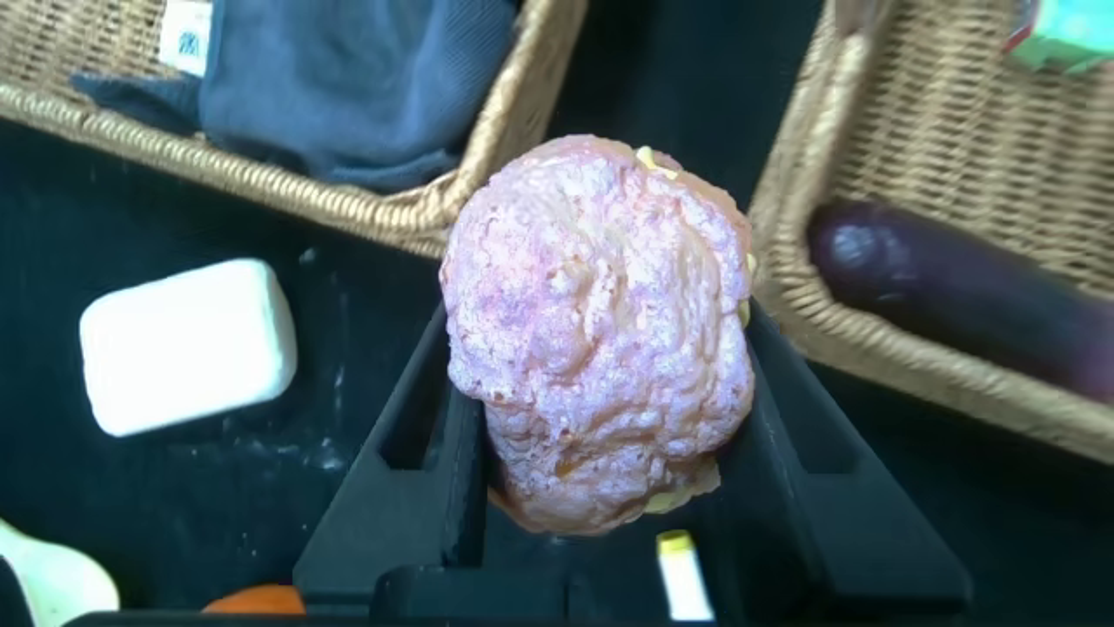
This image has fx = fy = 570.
> Give me the depth of the pinkish lumpy pastry at (597,276).
About 7.9 centimeters
> Is the breadth of the pinkish lumpy pastry at (597,276) smaller than 7.8 centimeters? True or false?
True
> Need to know how long the pinkish lumpy pastry at (597,276) is before moving on.
About 6.4 centimeters
> Not the pixel distance, the real one: how far is the eggplant at (911,270) from the pinkish lumpy pastry at (597,276)?
About 14.4 centimeters
> What's the depth of the eggplant at (911,270) in this frame?
About 17.6 centimeters
